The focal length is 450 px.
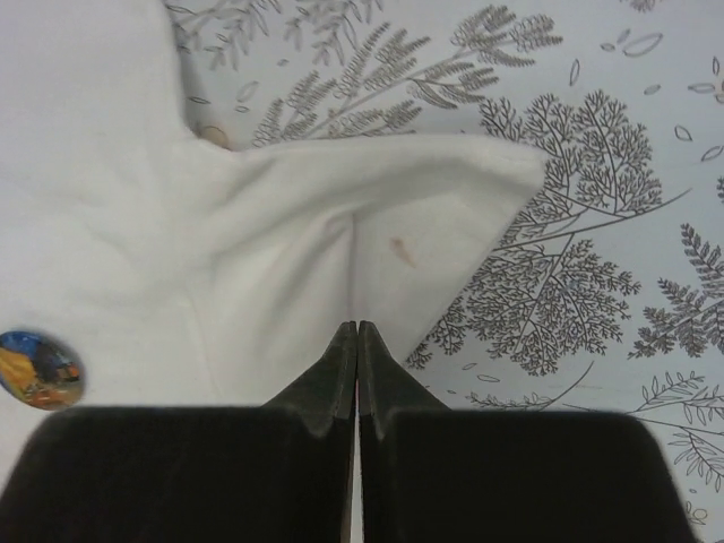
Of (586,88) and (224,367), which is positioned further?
(224,367)

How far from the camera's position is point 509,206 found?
150 millimetres

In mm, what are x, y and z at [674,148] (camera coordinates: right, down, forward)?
(105, -43, 147)

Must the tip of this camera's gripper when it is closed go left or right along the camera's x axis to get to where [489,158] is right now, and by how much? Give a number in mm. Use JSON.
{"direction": "right", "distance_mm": 39}

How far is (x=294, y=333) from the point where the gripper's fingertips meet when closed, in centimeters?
3.4

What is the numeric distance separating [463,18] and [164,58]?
0.103 metres

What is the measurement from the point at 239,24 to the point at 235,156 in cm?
5.0

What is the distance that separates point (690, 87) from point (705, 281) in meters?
0.068

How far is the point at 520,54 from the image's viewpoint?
14.3 cm

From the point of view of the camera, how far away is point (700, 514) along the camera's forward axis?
0.196 m

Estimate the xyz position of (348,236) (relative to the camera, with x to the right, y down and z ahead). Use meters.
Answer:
(-0.005, -0.014, 0.159)

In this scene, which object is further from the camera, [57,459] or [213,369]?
[213,369]

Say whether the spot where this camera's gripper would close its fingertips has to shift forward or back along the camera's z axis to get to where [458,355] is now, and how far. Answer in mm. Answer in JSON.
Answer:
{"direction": "forward", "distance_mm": 32}

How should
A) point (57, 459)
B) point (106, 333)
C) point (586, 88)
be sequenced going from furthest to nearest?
point (106, 333), point (586, 88), point (57, 459)

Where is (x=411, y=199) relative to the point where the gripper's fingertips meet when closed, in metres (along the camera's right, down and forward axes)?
(0.018, -0.046, 0.007)

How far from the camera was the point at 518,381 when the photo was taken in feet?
0.598

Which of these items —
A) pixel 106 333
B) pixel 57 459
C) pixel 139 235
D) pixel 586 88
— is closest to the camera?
pixel 57 459

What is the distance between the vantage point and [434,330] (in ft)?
0.586

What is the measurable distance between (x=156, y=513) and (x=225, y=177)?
12.3cm

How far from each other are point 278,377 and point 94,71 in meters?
0.133

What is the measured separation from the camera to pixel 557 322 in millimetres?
172

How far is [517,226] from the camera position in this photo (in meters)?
0.161

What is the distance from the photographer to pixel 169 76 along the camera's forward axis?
15.5cm

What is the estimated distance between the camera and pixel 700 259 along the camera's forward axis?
15.8cm

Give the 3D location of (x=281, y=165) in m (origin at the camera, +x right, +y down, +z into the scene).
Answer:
(-0.025, -0.034, 0.136)

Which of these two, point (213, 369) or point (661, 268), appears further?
point (213, 369)

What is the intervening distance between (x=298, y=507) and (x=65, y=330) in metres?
0.198
